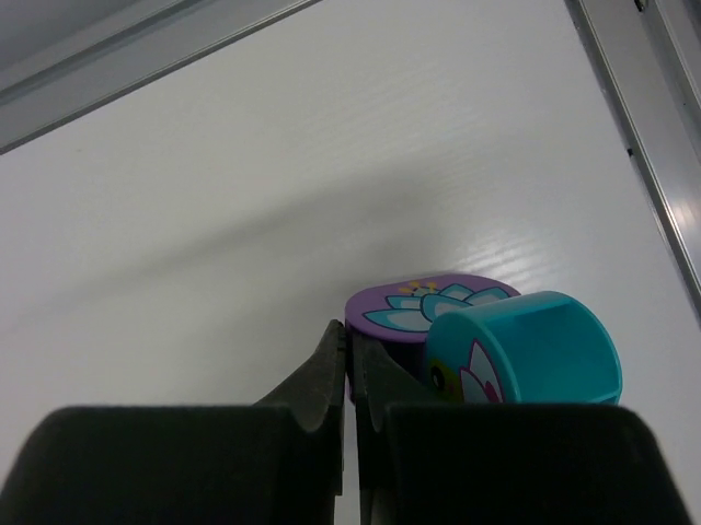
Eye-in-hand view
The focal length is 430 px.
[request] Give me the depth of the metal rail near x=646, y=131. Roughly is fine.
[reply] 19cm
[request] From the metal rail near x=646, y=131, how far is point x=83, y=147? Roughly is fine.
[reply] 26cm
[request] Compute the norm of the vector from point x=197, y=135 to point x=482, y=71. Roughly is fine.
[reply] 13cm
[request] Can you tell if point x=482, y=71 is more than 10cm away from the camera?
[reply] yes
[request] Could you tell me how far apart point x=356, y=243 and point x=225, y=127 really are? Roughly is fine.
[reply] 8cm
